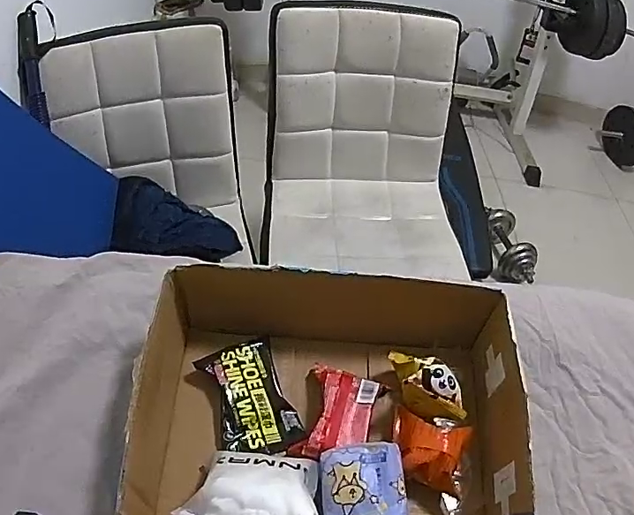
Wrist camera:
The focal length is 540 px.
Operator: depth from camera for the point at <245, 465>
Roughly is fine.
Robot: Around 0.42 m.
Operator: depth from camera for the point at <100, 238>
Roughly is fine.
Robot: Around 0.93 m.
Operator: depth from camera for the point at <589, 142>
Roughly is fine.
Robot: Around 2.33 m.
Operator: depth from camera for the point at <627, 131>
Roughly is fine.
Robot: Around 2.13 m.
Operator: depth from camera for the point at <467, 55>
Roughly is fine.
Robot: Around 2.16 m.
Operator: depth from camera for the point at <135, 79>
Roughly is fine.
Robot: Around 0.96 m.
